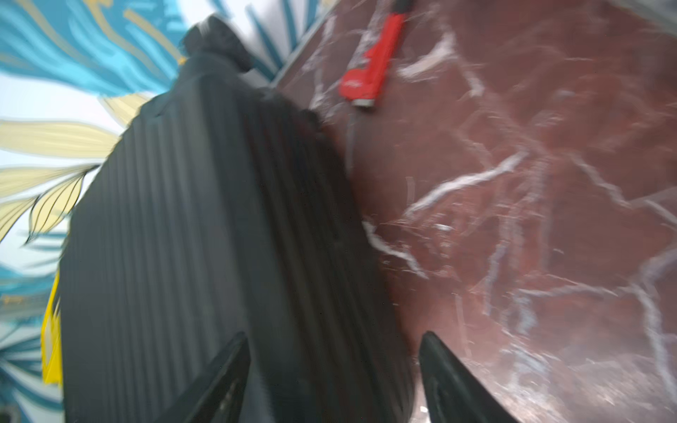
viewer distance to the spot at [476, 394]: 2.5in.
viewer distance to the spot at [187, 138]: 5.9in.
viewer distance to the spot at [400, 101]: 10.5in.
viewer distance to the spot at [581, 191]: 7.2in.
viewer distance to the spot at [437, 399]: 3.2in.
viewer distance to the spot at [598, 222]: 7.1in.
